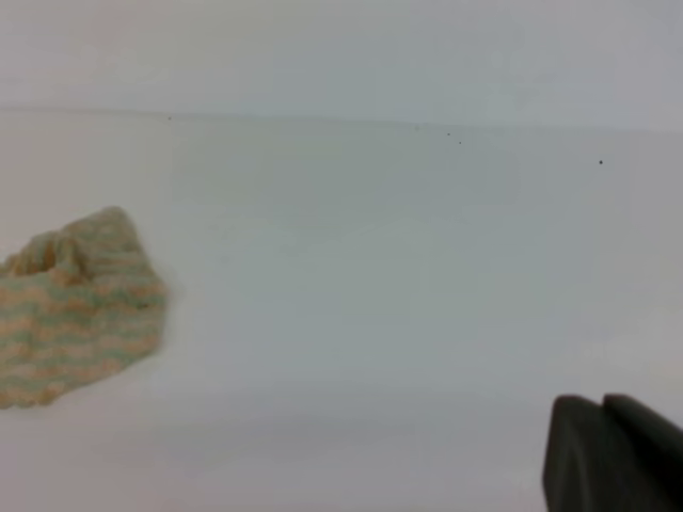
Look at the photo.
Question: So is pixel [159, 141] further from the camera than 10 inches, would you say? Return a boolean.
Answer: true

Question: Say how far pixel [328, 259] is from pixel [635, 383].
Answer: approximately 7.9 inches

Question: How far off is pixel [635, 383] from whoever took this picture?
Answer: approximately 15.1 inches

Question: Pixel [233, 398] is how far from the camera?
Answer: approximately 13.2 inches

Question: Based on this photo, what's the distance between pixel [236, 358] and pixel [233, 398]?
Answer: approximately 1.1 inches

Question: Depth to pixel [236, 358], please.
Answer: approximately 14.0 inches

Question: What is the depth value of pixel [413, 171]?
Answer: approximately 20.8 inches

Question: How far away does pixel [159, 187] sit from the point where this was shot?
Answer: approximately 18.9 inches

